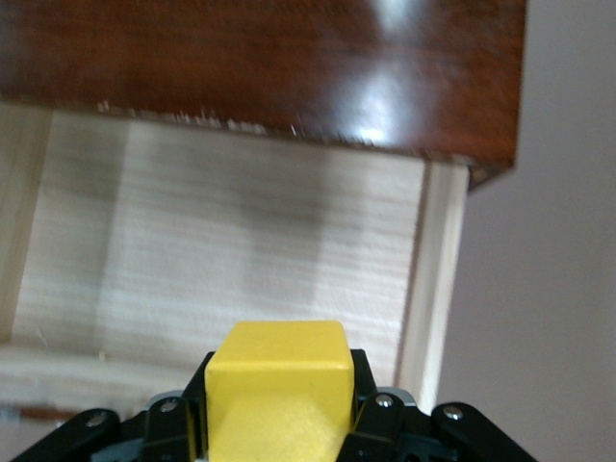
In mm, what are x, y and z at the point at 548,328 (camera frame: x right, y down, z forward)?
(254, 103, 394)

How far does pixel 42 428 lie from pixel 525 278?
508mm

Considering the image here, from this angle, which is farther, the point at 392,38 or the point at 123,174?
the point at 123,174

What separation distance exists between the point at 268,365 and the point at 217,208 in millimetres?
180

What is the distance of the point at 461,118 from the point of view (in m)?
0.18

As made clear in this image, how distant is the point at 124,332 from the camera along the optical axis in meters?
0.28

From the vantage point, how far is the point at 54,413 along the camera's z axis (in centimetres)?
29.0

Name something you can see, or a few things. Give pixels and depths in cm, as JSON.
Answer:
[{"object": "yellow block", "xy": [279, 386], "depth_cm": 12.6}, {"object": "drawer floor", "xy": [242, 260], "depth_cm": 28.3}]

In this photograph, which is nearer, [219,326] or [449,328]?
[219,326]

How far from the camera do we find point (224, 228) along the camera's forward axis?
284mm

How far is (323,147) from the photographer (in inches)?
11.32

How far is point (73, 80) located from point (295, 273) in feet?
0.59

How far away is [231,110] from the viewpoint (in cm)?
19.4

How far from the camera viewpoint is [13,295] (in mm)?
278

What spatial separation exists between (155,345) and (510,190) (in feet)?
1.22

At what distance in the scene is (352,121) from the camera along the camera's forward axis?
0.19 m

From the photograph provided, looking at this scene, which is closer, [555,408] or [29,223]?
[29,223]

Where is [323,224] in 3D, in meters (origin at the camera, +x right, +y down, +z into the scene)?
(0.010, -0.006, 0.283)
